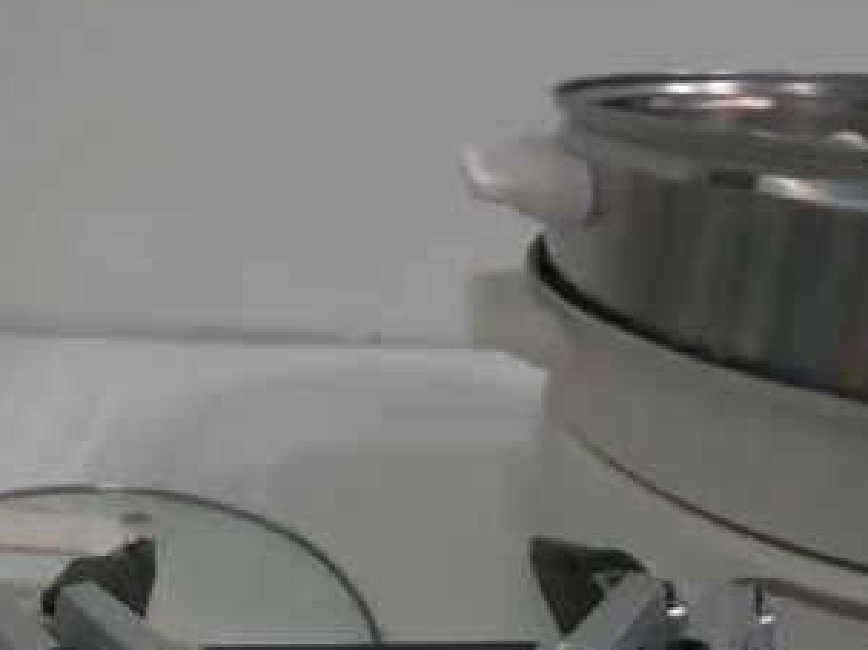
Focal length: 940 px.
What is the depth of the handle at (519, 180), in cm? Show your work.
True size ≈ 4.6 cm
Opposite edges: (465, 180), (591, 180)
Apparent size = 591 - 465 = 126 px
Distance = focal length · true size / apparent size = 940 · 4.6 / 126 = 34.3 cm
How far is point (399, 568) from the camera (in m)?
0.452
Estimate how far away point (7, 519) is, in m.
0.364
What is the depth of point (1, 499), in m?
0.501
